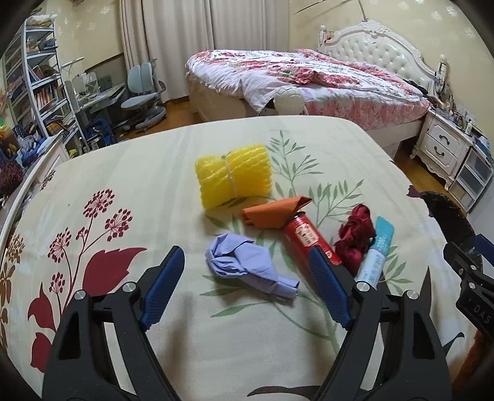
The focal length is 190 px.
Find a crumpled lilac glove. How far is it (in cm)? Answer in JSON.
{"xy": [243, 262], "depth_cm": 12.3}
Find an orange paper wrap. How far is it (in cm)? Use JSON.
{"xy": [274, 211], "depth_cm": 14.6}
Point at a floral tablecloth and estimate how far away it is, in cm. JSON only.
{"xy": [123, 185], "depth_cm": 21.7}
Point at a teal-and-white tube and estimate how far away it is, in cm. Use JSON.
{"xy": [378, 252], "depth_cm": 12.7}
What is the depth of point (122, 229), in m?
0.167
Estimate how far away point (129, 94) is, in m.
1.883
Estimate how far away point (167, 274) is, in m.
0.090
